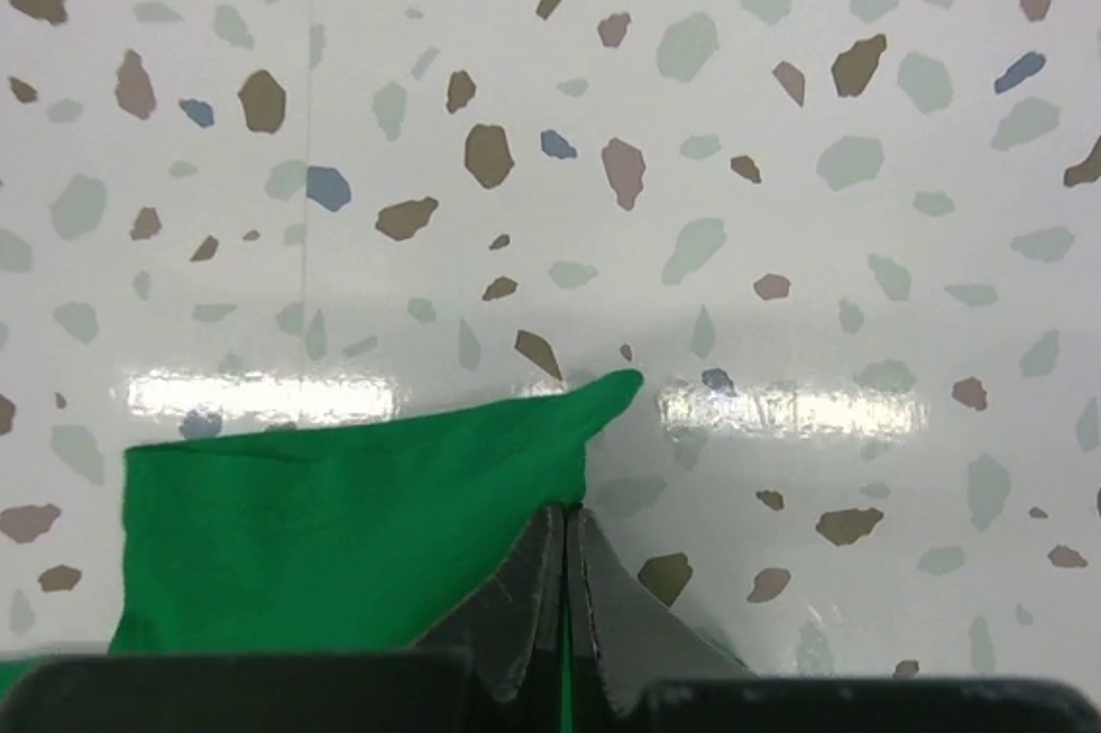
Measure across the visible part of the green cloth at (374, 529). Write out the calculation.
True size ≈ 14.3 cm
Edges: (124, 569), (579, 497)
Size in the image = sqrt((579 - 124)^2 + (569 - 497)^2) = 461 px
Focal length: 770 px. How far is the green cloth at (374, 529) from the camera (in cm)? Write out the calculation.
Distance from the camera = focal length * true size / size in the image = 770 * 14.3 / 461 = 23.9 cm
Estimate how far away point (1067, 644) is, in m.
0.225
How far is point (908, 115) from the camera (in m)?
0.221
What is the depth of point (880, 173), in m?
0.222
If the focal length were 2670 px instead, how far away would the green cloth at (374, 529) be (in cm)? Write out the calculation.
Distance from the camera = focal length * true size / size in the image = 2670 * 14.3 / 461 = 82.8 cm
